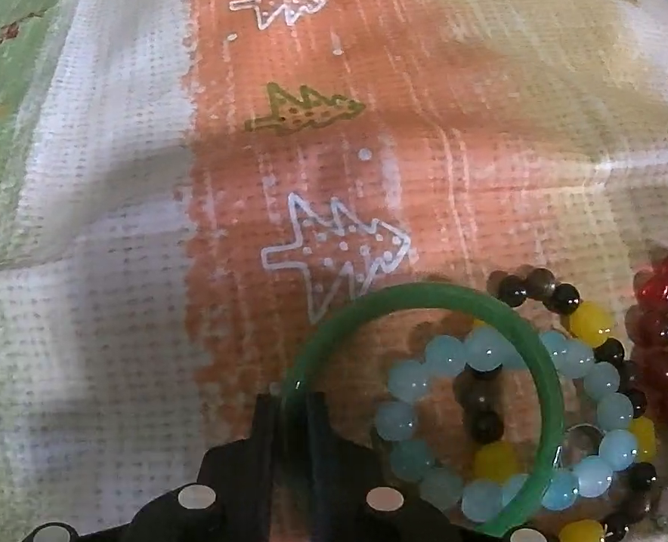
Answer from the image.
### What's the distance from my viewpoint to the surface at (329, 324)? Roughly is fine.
The picture puts the surface at (329, 324) at a depth of 12 cm.

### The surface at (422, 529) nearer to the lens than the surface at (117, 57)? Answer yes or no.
Yes

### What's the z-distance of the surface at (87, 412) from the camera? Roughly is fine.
The surface at (87, 412) has a depth from the camera of 11 cm.

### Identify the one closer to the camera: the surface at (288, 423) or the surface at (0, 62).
Weighing the surface at (288, 423) against the surface at (0, 62) for camera distance, the nearer is the surface at (288, 423).

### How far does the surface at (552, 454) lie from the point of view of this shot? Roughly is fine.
The surface at (552, 454) sits 10 cm from the camera.

